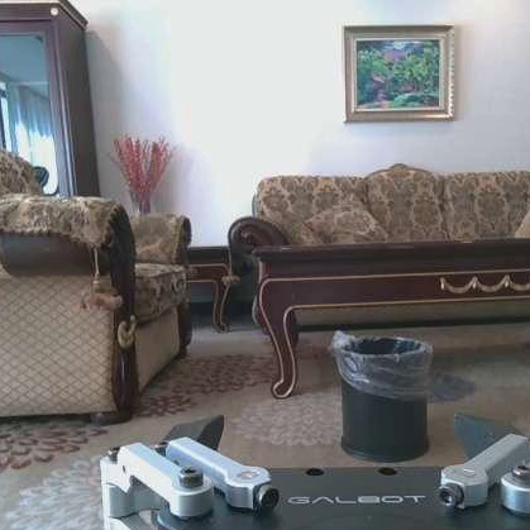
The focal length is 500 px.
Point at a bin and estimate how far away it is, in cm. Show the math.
Location: (385, 396)
Edges: (342, 395), (428, 399)
Span in pixels = √((428 - 342)² + (399 - 395)²) = 86 px
Actual span ≈ 20.9 cm
Distance = focal length · actual span / span in pixels = 500 · 20.9 / 86 = 121.5 cm
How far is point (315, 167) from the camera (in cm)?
363.4
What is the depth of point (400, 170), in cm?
345.8
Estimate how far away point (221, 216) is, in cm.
365.8
